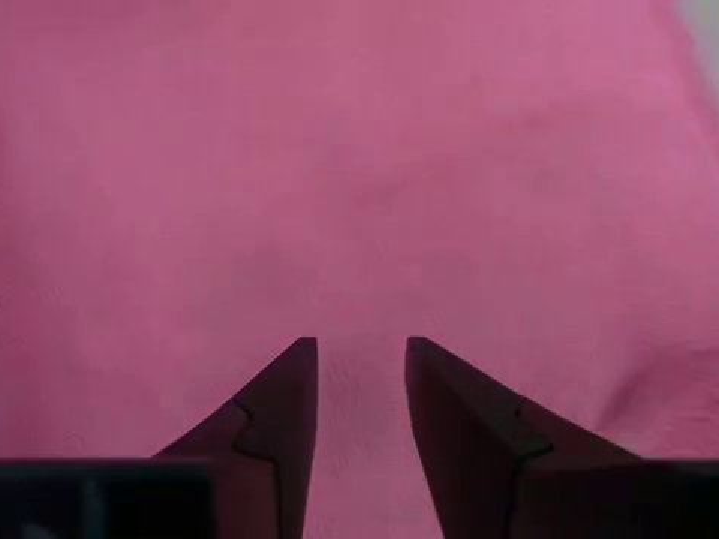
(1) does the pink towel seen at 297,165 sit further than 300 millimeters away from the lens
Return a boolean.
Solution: False
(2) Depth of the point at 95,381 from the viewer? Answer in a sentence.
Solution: Relative to the camera, the point at 95,381 sits at a depth of 130 millimeters.
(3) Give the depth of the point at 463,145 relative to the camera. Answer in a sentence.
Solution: The camera is separated from the point at 463,145 by 143 millimeters.
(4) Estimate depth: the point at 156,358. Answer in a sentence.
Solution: The distance from the camera to the point at 156,358 comes out to 132 millimeters.
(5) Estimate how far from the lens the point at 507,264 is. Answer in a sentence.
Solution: Relative to the camera, the point at 507,264 sits at a depth of 142 millimeters.
